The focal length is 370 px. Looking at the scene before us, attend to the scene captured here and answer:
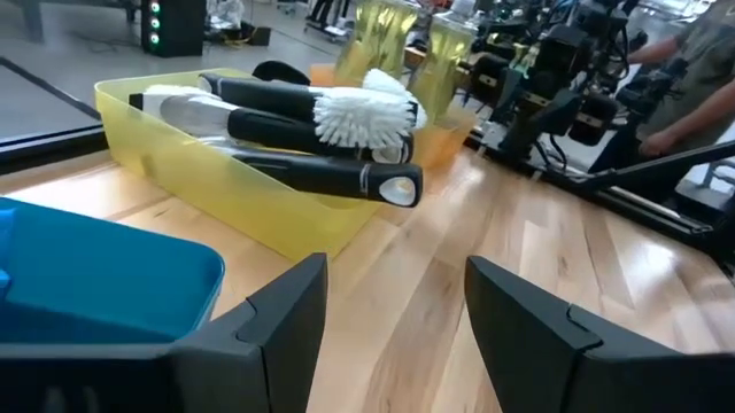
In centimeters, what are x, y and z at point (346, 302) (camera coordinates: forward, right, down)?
(27.3, -1.7, 6.8)

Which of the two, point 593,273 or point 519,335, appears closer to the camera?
point 519,335

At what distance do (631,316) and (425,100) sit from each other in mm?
365

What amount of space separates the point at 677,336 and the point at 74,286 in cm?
49.3

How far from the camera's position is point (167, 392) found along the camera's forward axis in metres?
0.04

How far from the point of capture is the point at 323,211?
271 mm

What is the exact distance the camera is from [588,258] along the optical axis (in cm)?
43.4

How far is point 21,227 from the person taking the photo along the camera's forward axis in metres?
0.19

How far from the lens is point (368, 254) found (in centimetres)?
32.6

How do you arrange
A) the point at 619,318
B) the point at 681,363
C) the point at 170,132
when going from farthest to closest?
the point at 619,318, the point at 170,132, the point at 681,363

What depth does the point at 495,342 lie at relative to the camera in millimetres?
87

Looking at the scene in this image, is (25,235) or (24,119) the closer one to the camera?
(25,235)

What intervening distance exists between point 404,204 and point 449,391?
129 millimetres

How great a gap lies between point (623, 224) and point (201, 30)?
3.64 meters

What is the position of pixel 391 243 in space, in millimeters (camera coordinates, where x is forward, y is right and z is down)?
(348, 20, 32)

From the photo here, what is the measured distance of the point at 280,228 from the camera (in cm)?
29.1

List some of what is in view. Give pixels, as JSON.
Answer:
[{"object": "person", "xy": [701, 57]}]

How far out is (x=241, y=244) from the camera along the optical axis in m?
0.29
